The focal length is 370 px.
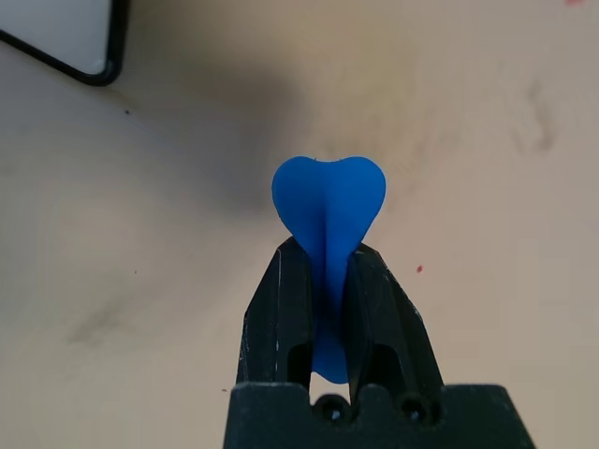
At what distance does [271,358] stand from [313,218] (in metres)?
0.044

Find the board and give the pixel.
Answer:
(65, 36)

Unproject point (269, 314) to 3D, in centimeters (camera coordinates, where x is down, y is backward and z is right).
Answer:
(2.1, -8.5, -0.6)

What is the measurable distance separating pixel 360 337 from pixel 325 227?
0.034 meters

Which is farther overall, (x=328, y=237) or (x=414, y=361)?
(x=328, y=237)

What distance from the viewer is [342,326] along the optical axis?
0.109 metres

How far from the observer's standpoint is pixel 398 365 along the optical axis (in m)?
0.074

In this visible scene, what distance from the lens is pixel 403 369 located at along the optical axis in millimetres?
73

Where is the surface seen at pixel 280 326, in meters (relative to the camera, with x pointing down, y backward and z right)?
(0.022, -0.080, -0.003)

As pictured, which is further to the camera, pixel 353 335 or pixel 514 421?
pixel 353 335

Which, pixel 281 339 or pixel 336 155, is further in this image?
pixel 336 155

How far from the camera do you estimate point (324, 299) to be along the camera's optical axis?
0.107 meters

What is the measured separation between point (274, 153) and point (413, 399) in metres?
0.125

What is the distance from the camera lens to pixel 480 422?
2.30 inches

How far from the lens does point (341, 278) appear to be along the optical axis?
10.6 centimetres

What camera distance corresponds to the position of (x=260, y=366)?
7.4 cm

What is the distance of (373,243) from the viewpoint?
0.185m

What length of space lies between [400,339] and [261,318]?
31 mm
